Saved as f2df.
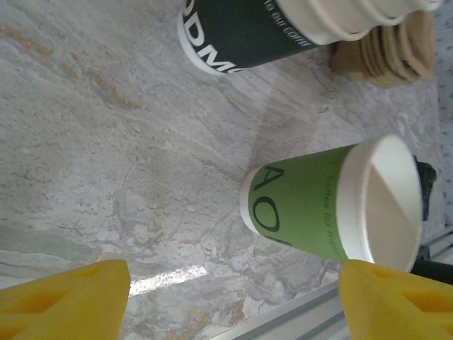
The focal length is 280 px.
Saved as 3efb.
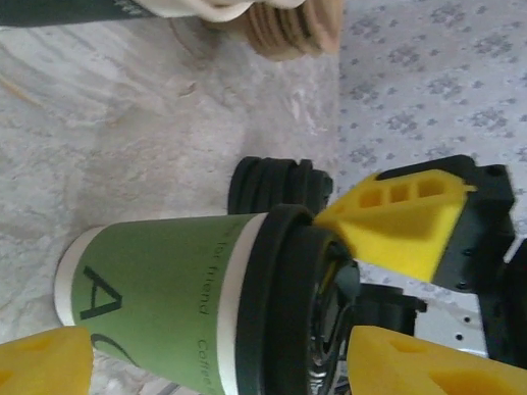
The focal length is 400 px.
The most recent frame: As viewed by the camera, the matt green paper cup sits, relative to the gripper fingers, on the left.
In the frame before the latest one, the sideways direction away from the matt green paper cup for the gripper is left.
